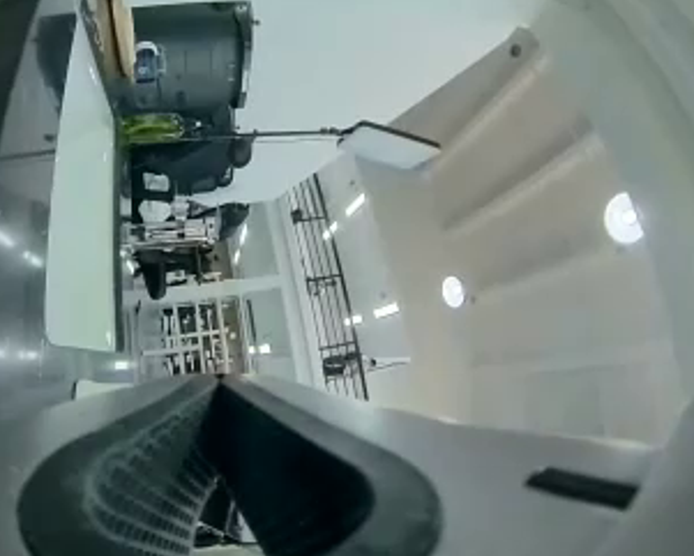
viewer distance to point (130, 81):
60 centimetres
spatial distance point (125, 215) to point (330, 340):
628 centimetres
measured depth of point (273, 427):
9 centimetres
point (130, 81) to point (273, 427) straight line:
84 centimetres
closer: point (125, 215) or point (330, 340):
Point (125, 215)
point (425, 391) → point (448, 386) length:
42 centimetres
